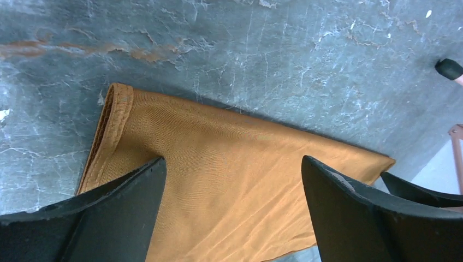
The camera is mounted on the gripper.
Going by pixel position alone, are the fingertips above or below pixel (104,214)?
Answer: above
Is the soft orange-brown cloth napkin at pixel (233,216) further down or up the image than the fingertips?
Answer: down
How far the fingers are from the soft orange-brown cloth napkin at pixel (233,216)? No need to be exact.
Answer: around 11 cm
